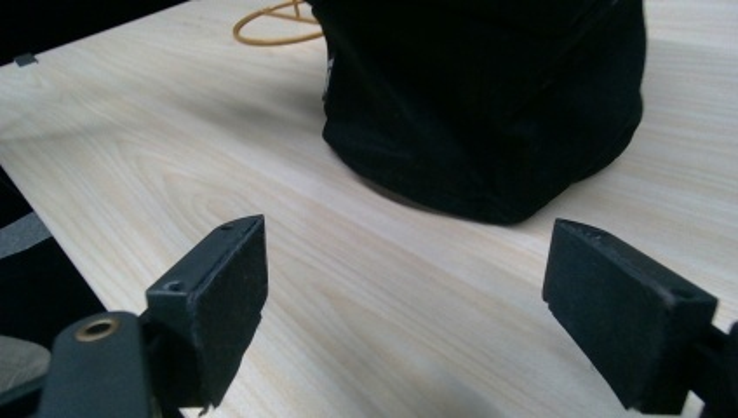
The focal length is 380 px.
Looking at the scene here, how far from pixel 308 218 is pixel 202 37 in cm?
39.1

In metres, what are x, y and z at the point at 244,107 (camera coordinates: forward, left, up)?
(0.309, 0.101, 0.083)

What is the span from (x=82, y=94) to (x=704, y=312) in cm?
49.2

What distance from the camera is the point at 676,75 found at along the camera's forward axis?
252 millimetres

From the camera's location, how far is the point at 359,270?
6.74 inches

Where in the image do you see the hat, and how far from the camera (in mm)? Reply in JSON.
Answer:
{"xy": [486, 105], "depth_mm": 144}

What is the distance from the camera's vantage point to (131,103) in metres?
0.349

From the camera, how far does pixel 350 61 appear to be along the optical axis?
17.7 centimetres

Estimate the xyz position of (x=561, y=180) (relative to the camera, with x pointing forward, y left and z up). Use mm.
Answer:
(171, -87, 13)

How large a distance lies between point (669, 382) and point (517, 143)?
10.3cm

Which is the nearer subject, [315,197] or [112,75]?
[315,197]

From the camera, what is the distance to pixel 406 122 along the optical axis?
167mm

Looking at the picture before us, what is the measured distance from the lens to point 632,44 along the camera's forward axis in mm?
155

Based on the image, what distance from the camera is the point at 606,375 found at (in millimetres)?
78

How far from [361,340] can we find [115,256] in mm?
146

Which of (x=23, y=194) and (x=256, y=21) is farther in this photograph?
(x=256, y=21)

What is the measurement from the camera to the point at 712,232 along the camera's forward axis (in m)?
0.159

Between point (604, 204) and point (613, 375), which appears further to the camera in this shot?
point (604, 204)
